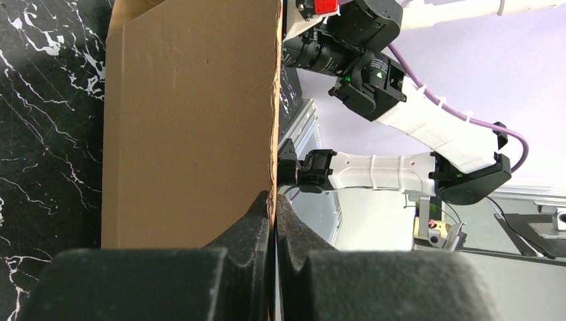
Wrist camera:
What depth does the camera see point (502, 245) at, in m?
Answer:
Roughly 2.632 m.
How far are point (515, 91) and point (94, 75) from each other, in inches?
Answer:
Roughly 31.7 in.
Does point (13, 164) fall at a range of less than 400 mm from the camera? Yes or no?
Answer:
Yes.
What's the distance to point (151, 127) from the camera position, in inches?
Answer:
Roughly 9.7 in.
